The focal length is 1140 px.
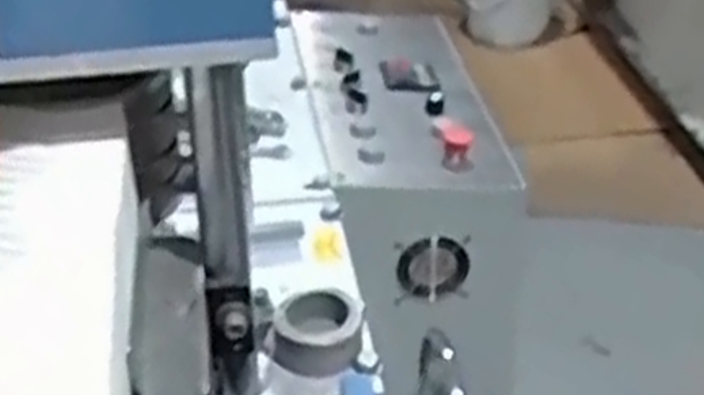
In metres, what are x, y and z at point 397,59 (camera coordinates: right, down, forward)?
(0.061, -0.185, 1.532)

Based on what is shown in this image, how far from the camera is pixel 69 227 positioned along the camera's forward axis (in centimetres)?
72.9

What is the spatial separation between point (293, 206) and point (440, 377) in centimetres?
23.2

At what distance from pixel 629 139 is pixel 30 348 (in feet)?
7.150

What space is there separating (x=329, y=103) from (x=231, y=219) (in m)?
0.553

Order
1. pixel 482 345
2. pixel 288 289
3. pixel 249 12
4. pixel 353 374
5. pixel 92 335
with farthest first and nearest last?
pixel 482 345 > pixel 288 289 > pixel 353 374 > pixel 249 12 > pixel 92 335

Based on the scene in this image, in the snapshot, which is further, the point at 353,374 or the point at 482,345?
the point at 482,345

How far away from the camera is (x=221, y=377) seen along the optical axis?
959 millimetres

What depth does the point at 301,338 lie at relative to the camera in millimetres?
991

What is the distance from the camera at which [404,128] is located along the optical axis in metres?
1.388

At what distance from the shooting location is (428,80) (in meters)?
1.503

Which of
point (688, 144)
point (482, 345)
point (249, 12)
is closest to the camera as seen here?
point (249, 12)

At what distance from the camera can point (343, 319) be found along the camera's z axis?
102.4 cm

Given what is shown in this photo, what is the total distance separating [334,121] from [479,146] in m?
0.183

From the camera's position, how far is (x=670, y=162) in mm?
2659

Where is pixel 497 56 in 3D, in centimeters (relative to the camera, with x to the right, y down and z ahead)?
(37.3, -36.3, 295.2)

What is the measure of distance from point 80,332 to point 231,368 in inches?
11.52

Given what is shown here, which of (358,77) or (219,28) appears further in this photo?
(358,77)

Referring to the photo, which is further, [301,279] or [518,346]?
[518,346]

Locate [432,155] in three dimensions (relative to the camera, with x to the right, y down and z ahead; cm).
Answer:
(9.3, -4.9, 133.6)

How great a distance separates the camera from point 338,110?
141.3cm

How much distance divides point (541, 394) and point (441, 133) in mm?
696

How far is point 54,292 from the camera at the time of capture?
2.261ft
